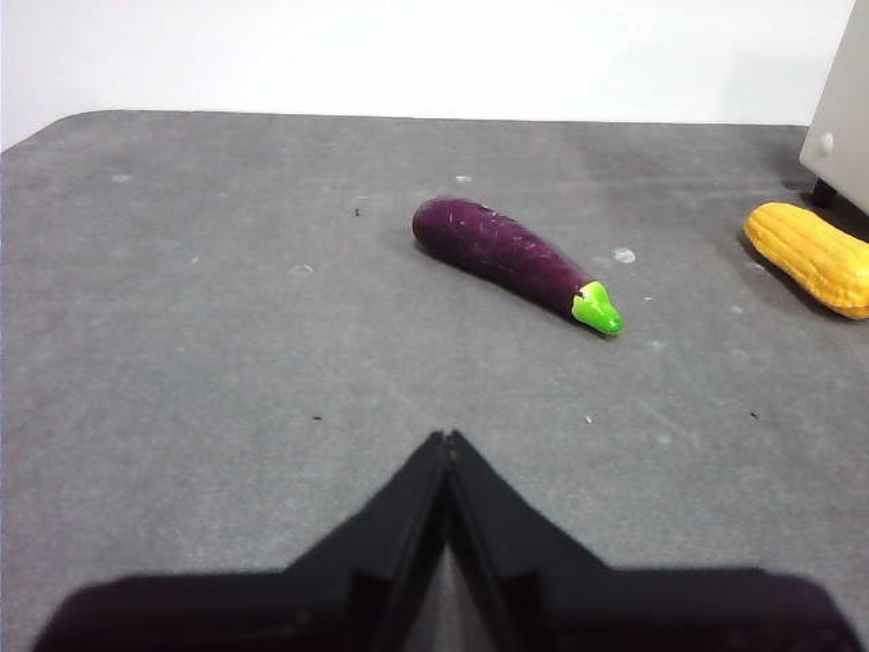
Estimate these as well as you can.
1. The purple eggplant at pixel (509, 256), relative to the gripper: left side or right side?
right
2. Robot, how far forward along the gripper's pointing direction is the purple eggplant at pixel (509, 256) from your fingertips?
approximately 28 centimeters
